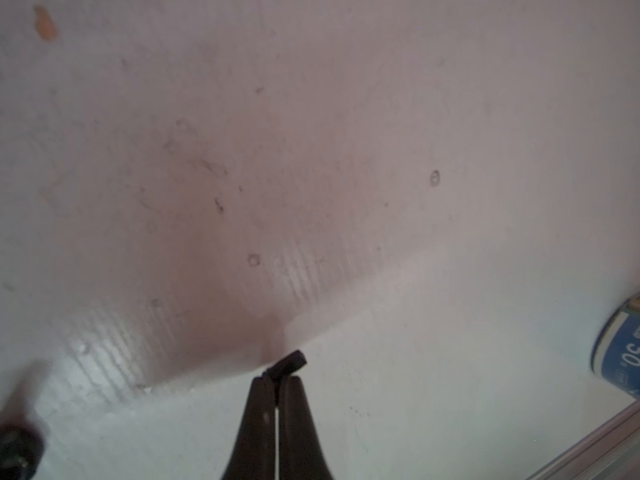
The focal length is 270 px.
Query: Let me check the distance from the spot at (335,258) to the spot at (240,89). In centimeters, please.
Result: 6.4 centimeters.
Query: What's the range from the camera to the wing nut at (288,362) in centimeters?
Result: 10.7 centimeters.
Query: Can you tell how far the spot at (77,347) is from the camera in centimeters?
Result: 7.4 centimeters.
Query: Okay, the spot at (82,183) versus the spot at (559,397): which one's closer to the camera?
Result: The spot at (82,183).
